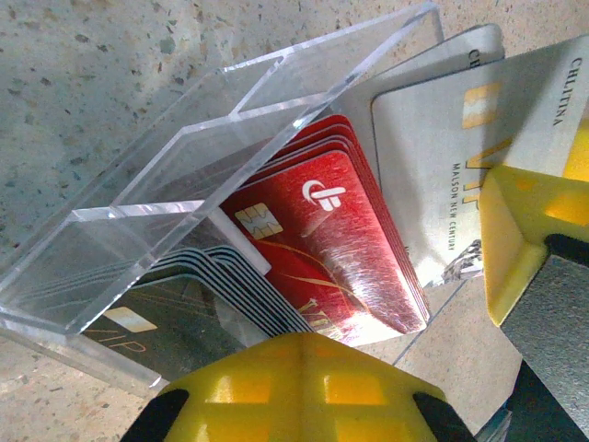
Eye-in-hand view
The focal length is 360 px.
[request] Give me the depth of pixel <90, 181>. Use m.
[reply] Its depth is about 0.099 metres.
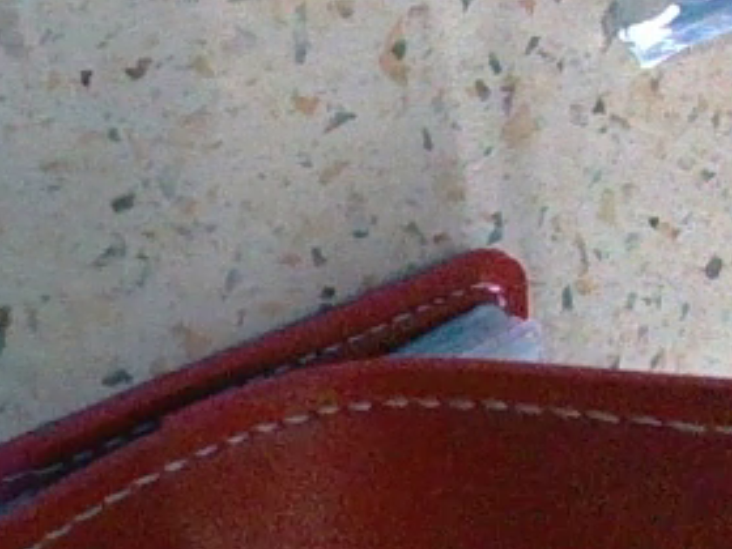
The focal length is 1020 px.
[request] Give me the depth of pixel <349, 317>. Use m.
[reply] Its depth is about 0.103 metres.
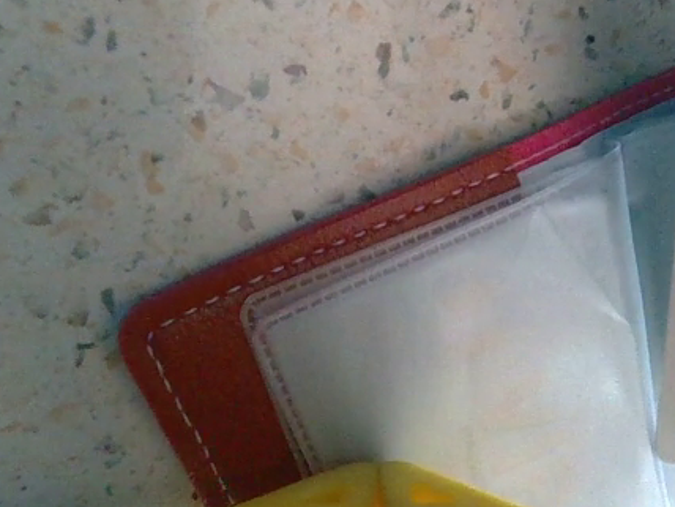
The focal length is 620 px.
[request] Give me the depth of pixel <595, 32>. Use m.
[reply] Its depth is about 0.092 metres.
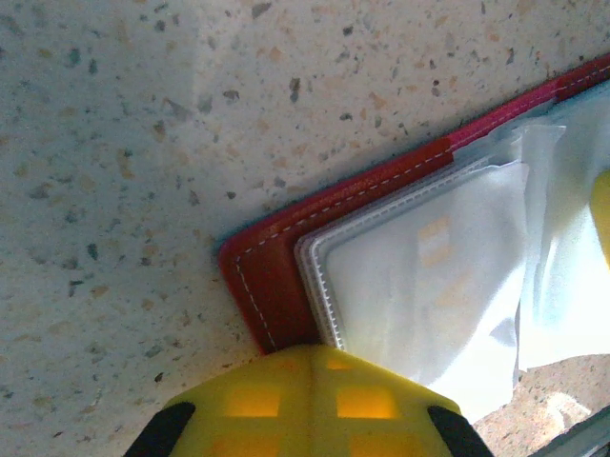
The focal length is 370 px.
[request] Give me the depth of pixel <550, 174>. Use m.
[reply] Its depth is about 0.103 metres.
